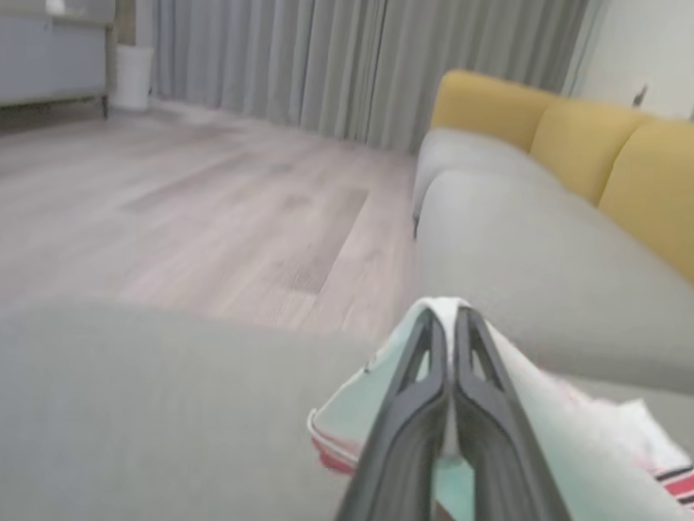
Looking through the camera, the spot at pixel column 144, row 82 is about three hundred ten centimetres away.
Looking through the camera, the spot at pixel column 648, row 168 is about one hundred twenty-three centimetres away.
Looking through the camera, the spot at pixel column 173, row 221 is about one hundred sixty-four centimetres away.
